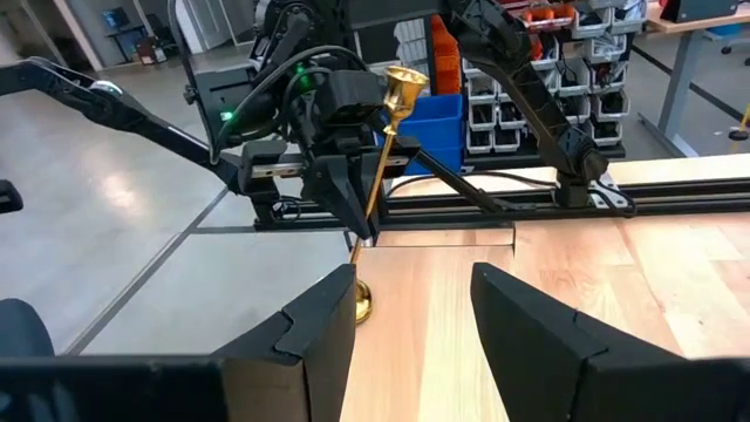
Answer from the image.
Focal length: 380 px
The gripper tips — how far from the shiny fluted brass candlestick holder @ (407,81) in millimetres? No need to be exact. Return JSON.
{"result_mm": 218}
